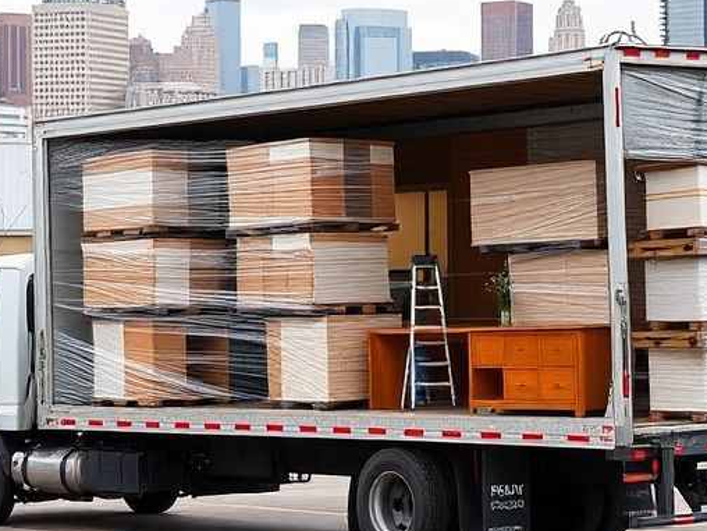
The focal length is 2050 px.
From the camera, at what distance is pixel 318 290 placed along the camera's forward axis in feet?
51.1

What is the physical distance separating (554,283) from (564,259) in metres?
0.18

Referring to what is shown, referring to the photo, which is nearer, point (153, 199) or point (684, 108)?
point (684, 108)

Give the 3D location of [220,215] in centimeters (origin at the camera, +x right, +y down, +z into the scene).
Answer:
(-110, -42, 1702)

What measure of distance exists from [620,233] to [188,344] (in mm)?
5072

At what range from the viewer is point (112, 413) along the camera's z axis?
17.3 m

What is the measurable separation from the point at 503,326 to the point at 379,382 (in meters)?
1.31

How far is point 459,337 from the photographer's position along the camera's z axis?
50.9ft

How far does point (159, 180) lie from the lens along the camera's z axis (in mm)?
17037

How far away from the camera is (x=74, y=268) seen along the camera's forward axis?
18129mm

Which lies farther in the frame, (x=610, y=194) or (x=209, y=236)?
(x=209, y=236)

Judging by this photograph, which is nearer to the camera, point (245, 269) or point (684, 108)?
point (684, 108)

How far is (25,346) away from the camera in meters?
18.5

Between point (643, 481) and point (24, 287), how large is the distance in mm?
7282

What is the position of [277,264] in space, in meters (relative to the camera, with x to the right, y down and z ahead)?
(-0.59, -0.01, 15.93)

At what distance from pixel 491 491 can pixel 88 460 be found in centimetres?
481

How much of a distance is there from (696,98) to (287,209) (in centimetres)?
354

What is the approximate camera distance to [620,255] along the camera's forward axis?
42.9ft

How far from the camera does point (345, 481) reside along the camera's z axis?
23994 mm

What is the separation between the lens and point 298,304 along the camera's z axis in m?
15.6

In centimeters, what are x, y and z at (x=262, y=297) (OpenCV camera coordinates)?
(-71, 25, 1611)
